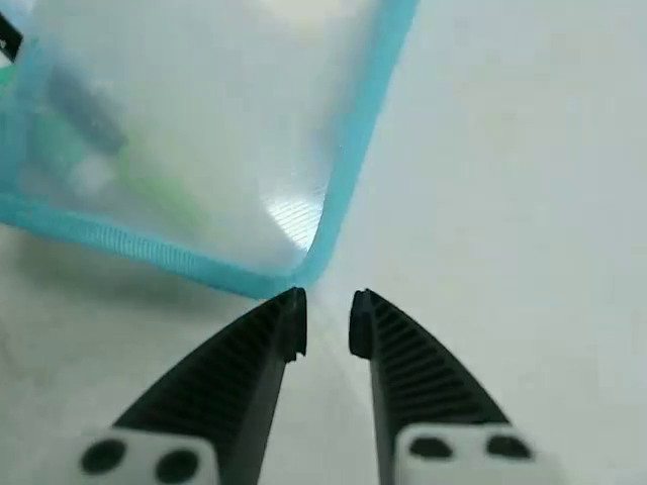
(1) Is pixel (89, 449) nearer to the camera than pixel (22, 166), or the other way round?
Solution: pixel (89, 449)
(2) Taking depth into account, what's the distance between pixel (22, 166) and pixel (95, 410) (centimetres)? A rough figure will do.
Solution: 11
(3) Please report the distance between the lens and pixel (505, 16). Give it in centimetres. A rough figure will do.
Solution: 21
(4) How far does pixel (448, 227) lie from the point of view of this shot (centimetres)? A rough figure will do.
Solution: 21
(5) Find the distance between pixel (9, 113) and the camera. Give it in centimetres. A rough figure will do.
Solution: 20
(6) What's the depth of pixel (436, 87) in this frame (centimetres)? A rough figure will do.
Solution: 20
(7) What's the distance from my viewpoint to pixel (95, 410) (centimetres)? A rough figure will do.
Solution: 20
